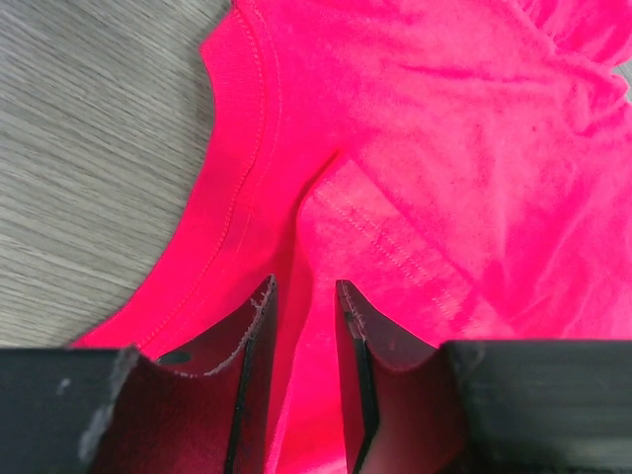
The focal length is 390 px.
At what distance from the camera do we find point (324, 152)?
17.7cm

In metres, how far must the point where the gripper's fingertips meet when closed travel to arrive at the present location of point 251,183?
0.05

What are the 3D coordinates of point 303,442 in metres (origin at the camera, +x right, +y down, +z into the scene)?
(-0.007, 0.103, 0.195)

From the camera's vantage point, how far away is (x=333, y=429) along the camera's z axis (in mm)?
198

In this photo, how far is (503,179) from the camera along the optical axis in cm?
23.7

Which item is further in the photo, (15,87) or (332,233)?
(332,233)

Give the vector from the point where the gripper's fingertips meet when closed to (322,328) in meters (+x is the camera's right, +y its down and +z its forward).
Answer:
(0.006, 0.025, 0.040)

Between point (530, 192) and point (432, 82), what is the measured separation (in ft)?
0.35

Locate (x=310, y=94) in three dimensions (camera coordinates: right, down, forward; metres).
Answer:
(-0.003, -0.062, 0.165)

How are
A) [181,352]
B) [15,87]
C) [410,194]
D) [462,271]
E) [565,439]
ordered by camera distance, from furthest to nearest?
[462,271] → [410,194] → [15,87] → [181,352] → [565,439]

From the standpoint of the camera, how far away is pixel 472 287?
0.783 feet

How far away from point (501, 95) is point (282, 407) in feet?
0.68

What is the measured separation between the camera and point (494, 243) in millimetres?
243

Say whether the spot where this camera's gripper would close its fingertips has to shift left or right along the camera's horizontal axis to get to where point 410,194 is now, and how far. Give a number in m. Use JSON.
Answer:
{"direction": "right", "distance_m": 0.053}

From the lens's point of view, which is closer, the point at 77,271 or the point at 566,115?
the point at 77,271

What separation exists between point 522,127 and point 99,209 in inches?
9.25

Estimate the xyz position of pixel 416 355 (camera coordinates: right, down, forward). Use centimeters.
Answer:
(1.9, 2.3, 7.6)

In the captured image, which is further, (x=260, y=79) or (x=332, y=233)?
(x=332, y=233)

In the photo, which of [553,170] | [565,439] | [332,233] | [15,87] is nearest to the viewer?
[565,439]

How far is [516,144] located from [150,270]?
0.22 meters

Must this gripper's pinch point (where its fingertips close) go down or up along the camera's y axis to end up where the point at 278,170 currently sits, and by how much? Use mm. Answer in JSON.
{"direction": "up", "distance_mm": 48}

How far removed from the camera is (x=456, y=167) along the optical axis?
0.22m

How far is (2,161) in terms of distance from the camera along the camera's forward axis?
13.1 cm

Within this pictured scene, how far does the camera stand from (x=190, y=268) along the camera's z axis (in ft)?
0.53

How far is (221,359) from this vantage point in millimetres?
72

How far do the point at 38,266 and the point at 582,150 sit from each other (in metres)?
0.31
